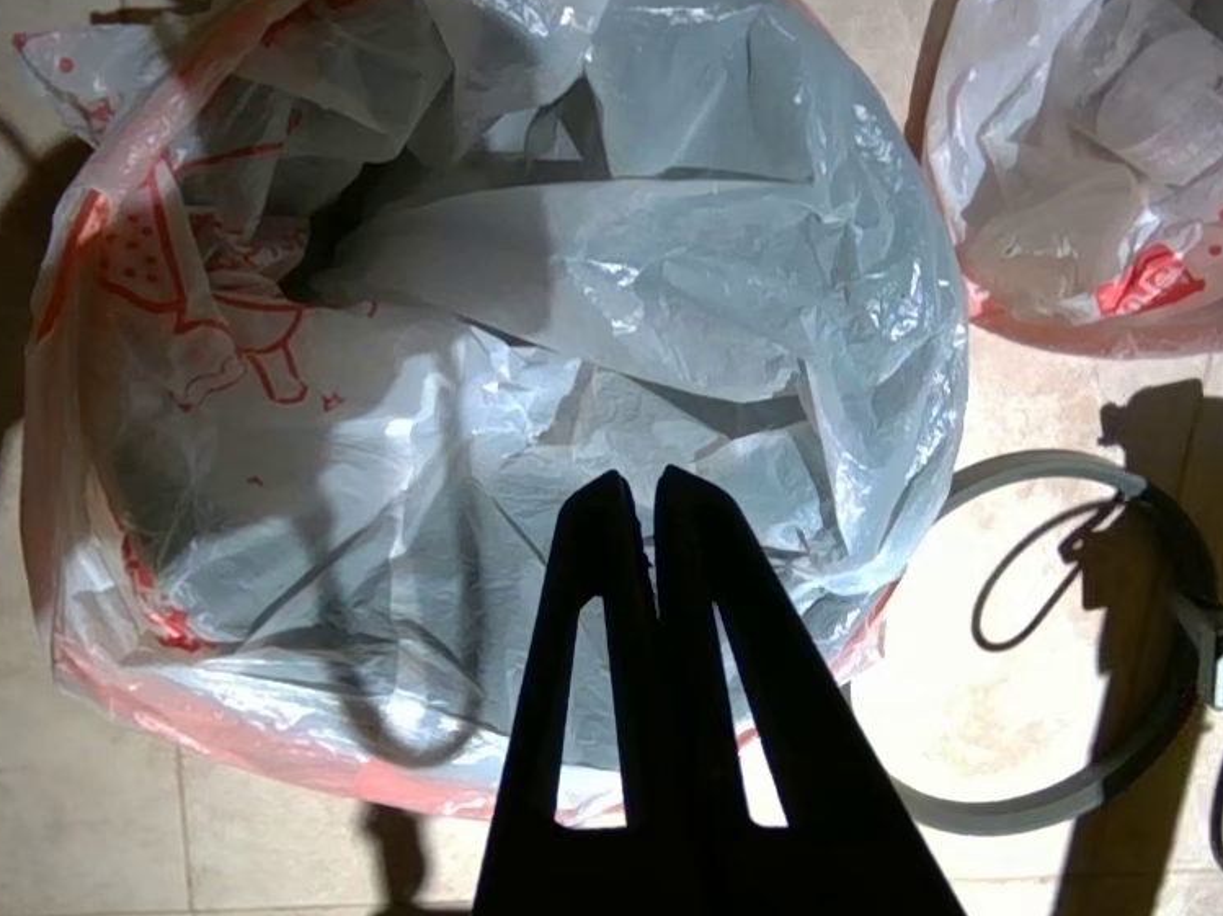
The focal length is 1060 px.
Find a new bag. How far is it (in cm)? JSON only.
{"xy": [552, 379], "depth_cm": 36.3}
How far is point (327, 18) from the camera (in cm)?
26.6
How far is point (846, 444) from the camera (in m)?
0.32
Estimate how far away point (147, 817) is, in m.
0.65
